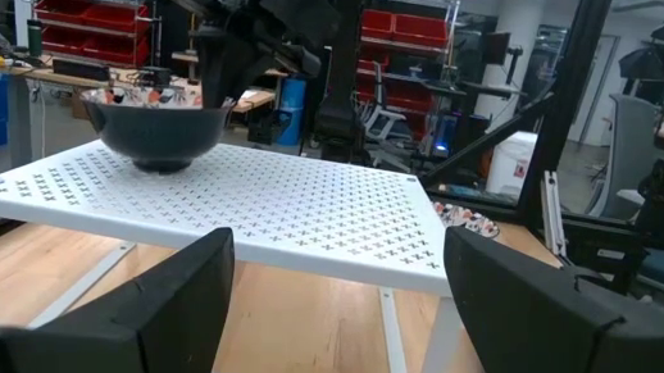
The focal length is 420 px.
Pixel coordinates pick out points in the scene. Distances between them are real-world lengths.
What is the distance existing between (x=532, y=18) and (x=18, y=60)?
3726 mm

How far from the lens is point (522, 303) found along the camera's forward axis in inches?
3.07

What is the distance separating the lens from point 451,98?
3451 millimetres

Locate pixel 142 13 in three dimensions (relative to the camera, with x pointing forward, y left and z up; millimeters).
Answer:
(3354, 1594, 1459)

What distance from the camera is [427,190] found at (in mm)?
817

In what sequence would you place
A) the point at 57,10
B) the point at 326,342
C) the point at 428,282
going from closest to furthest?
the point at 428,282 < the point at 326,342 < the point at 57,10

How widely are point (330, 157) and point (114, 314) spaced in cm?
69.4

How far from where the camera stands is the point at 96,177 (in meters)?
0.29

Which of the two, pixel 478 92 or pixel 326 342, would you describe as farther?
pixel 478 92

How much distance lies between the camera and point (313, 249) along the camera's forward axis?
9.63 inches

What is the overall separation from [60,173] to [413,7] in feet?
11.86

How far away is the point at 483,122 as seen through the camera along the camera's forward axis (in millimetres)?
3485

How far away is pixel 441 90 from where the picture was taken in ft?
11.13

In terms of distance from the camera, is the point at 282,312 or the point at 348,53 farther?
the point at 348,53

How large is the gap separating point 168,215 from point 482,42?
3703 mm

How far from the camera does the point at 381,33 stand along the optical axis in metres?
3.41

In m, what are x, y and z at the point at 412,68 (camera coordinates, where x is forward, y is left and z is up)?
(3.491, -0.665, 0.986)

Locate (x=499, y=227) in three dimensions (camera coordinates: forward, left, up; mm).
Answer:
(757, -296, -73)

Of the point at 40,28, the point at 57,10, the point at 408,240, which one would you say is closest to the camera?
the point at 408,240

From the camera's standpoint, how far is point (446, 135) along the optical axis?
11.584 feet

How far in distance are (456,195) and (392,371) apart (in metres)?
0.52

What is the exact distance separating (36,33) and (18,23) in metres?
1.32

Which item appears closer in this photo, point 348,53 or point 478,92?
point 348,53
